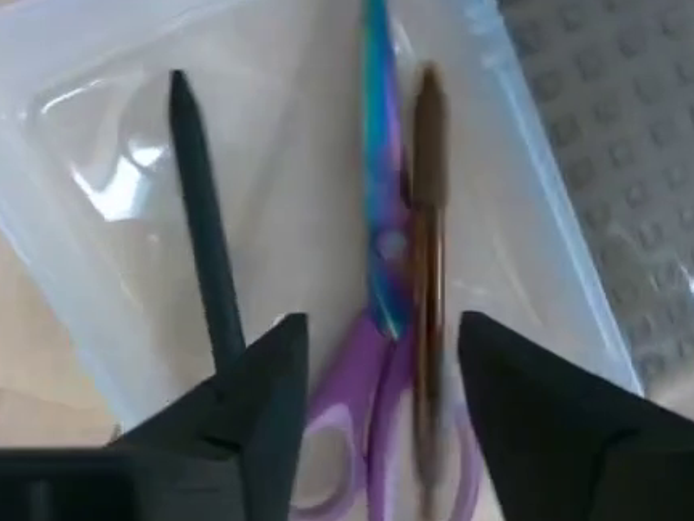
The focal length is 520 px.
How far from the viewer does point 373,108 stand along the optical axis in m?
0.166

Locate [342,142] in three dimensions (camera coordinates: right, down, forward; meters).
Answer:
(-0.001, -0.039, 0.171)

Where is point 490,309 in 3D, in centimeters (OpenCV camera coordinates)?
(5.3, 1.8, 19.2)

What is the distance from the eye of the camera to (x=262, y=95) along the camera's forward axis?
0.163 m

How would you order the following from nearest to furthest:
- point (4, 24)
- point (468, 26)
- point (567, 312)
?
point (4, 24) → point (468, 26) → point (567, 312)

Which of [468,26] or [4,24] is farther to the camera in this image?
[468,26]

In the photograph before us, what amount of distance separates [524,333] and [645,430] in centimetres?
13.9

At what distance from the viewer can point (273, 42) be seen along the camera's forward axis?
16.2 centimetres

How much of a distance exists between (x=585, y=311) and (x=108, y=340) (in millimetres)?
171

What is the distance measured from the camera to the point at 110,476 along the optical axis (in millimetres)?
33

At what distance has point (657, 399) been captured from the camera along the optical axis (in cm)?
21.6

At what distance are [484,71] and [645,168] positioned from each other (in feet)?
0.249

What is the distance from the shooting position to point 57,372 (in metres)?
0.160

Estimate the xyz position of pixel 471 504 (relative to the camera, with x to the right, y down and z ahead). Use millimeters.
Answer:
(47, 91, 196)

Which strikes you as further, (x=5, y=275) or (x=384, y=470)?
(x=384, y=470)

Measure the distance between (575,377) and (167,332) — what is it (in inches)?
5.01

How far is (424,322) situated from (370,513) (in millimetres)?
71

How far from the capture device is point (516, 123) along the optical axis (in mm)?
186

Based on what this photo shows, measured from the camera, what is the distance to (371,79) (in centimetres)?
16.5

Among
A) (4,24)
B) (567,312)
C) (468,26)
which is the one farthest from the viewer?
(567,312)

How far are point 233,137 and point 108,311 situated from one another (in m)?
0.066

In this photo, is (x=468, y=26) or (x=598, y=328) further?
(x=598, y=328)

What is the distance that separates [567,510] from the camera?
68mm
